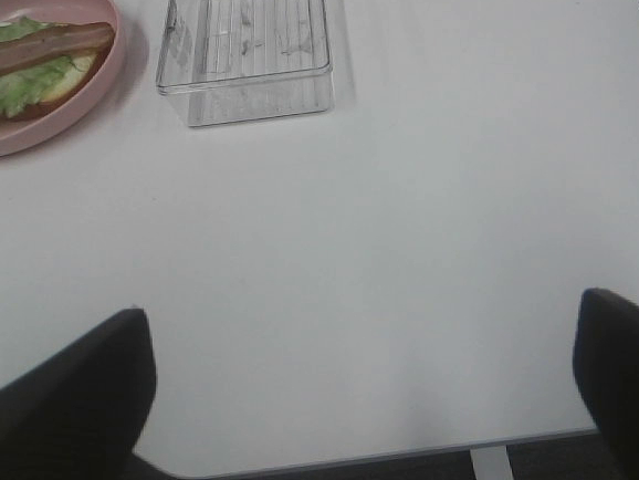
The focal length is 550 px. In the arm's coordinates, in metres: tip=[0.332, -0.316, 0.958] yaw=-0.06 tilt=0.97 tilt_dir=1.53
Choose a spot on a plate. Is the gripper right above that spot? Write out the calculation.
Plate: pixel (111, 60)
Where the gripper would land: (352, 479)
Error right in the image ≈ -0.197 m
Error up in the image ≈ 0.308 m
Image right, in the arm's axes = (cos(yaw), sin(yaw)) = (cos(-0.06), sin(-0.06)) = (0.998, -0.060)
Image up, in the arm's axes = (-sin(yaw), cos(yaw)) = (0.060, 0.998)
Move = error right × image right + error up × image up = -0.197 × (0.998, -0.060) + 0.308 × (0.060, 0.998) = (-0.178, 0.319) m
Goal = tip + move = (0.332, -0.316) + (-0.178, 0.319) = (0.154, 0.003) m
Distance to move = √((-0.178)² + 0.319²) = 0.365 m
Lined up (within 0.02 m)? 0.365 ≥ 0.02, so no
